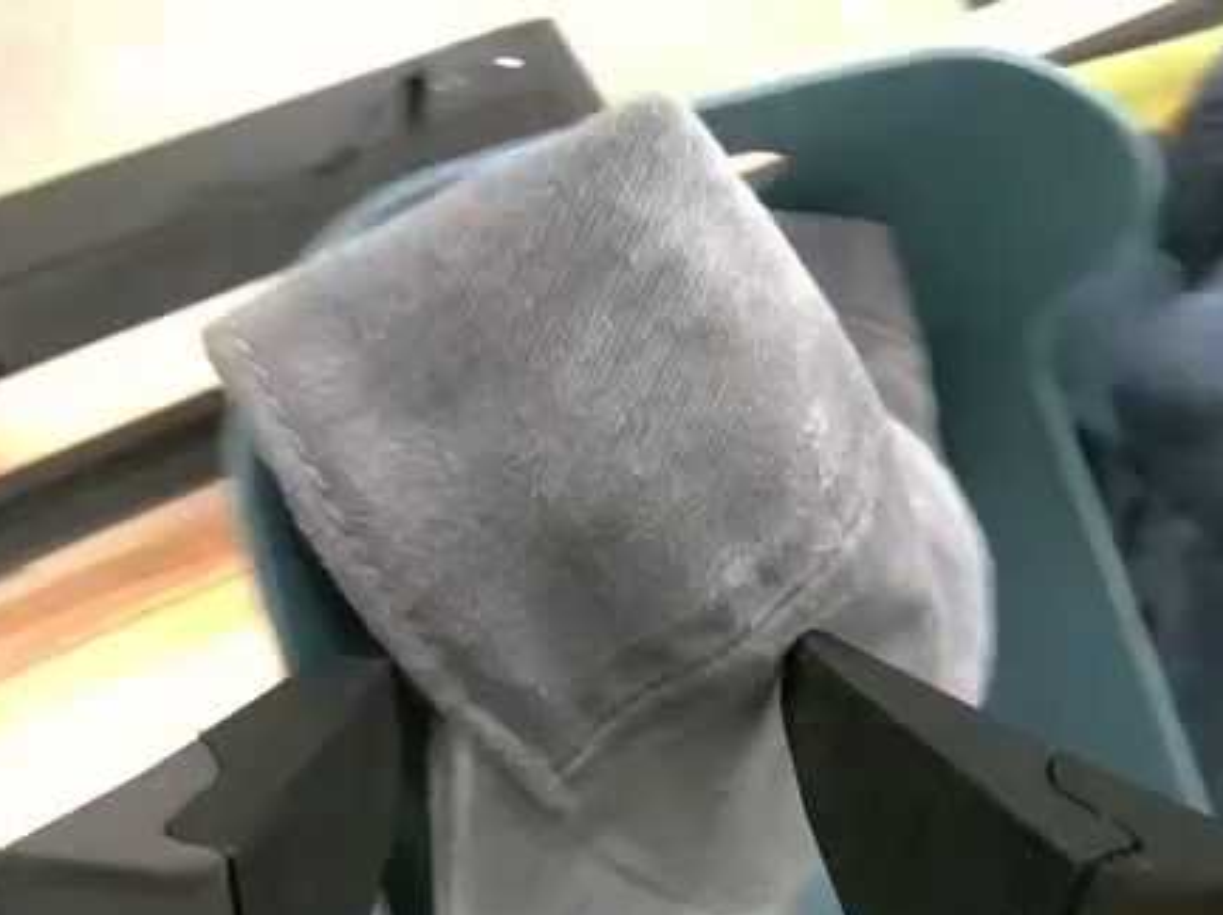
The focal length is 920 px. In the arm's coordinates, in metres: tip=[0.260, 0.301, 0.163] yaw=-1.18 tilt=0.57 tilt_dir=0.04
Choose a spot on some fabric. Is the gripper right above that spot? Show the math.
Fabric: pixel (611, 484)
Where the gripper would land: (616, 675)
Error right in the image ≈ -0.002 m
Error up in the image ≈ 0.021 m
Image right, in the arm's axes = (cos(yaw), sin(yaw)) = (cos(-1.18), sin(-1.18)) = (0.381, -0.925)
Image up, in the arm's axes = (-sin(yaw), cos(yaw)) = (0.925, 0.381)
Move = error right × image right + error up × image up = -0.002 × (0.381, -0.925) + 0.021 × (0.925, 0.381) = (0.019, 0.010) m
Target = tip + move = (0.260, 0.301) + (0.019, 0.010) = (0.279, 0.311) m
Distance to move = √(0.019² + 0.010²) = 0.021 m
Lined up (within 0.02 m)? 0.021 ≥ 0.02, so no
